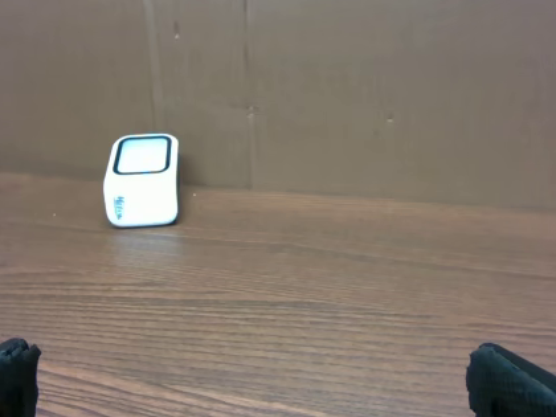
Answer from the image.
Q1. Looking at this photo, what's the depth of pixel (185, 115)? Report lengths in cm. Tell me briefly.
A1. The picture puts pixel (185, 115) at a depth of 63.3 cm.

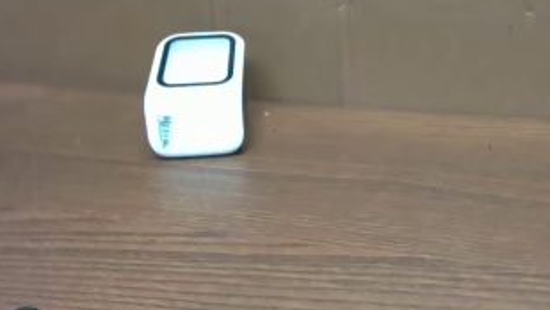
Q2. Looking at this photo, what's the depth of pixel (499, 143)? Report lengths in cm. Tell me briefly.
A2. The picture puts pixel (499, 143) at a depth of 54.1 cm.

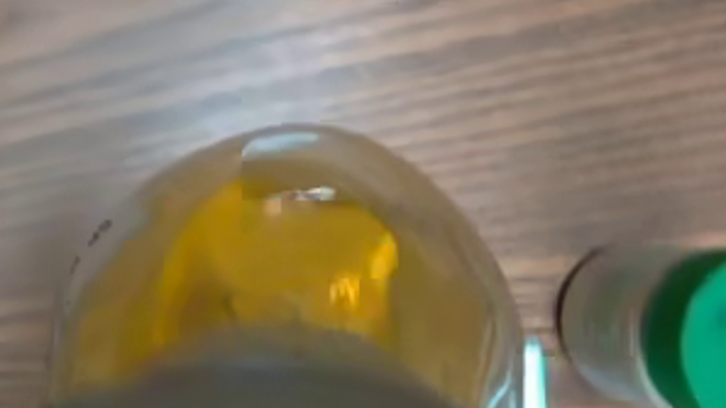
Q3. Looking at this photo, what's the depth of pixel (338, 8)? Report lengths in cm. Tell me briefly.
A3. The picture puts pixel (338, 8) at a depth of 34.7 cm.

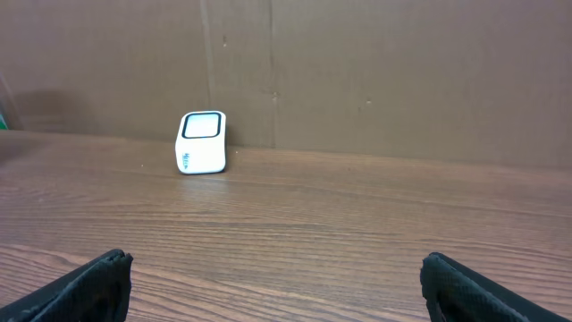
Q4. Looking at this photo, what's the depth of pixel (508, 66)? Report lengths in cm. Tell me briefly.
A4. The picture puts pixel (508, 66) at a depth of 49.3 cm.

